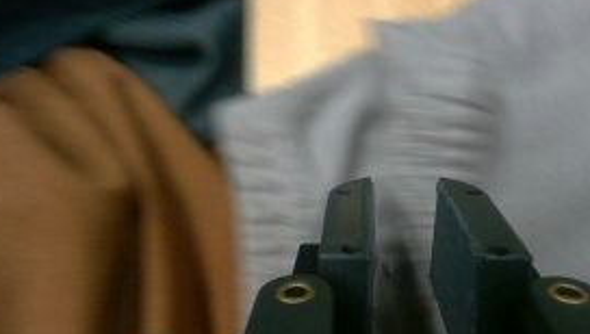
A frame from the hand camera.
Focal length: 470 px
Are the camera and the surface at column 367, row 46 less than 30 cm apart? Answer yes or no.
yes
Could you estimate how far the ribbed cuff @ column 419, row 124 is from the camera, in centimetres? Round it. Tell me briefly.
Close to 14 cm.
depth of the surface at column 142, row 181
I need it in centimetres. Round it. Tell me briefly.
Somewhere near 20 cm.
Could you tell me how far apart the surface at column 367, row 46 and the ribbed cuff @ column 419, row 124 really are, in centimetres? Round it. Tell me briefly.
Somewhere around 4 cm.
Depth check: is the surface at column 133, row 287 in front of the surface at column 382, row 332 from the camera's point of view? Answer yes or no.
no
